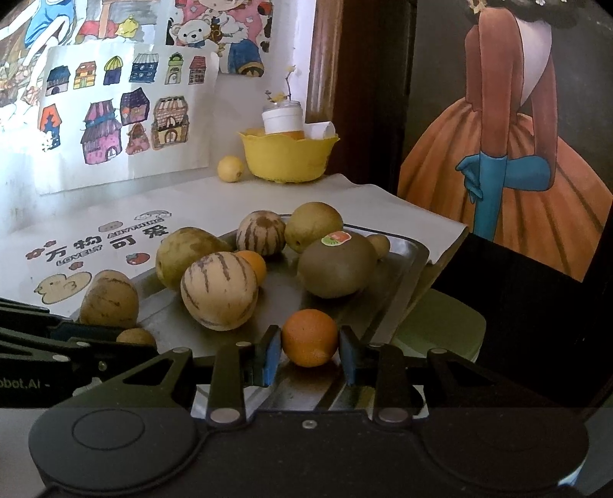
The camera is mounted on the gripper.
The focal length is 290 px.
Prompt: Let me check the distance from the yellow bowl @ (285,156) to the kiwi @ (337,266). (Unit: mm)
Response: 365 millimetres

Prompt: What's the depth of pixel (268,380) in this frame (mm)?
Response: 107 millimetres

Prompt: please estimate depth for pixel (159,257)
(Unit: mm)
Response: 202 millimetres

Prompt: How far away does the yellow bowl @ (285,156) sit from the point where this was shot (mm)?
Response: 501 millimetres

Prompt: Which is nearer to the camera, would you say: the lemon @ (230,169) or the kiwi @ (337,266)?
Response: The kiwi

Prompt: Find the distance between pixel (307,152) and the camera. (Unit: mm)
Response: 502 millimetres

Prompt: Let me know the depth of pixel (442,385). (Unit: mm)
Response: 65 millimetres

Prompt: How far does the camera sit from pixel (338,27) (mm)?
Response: 487 millimetres

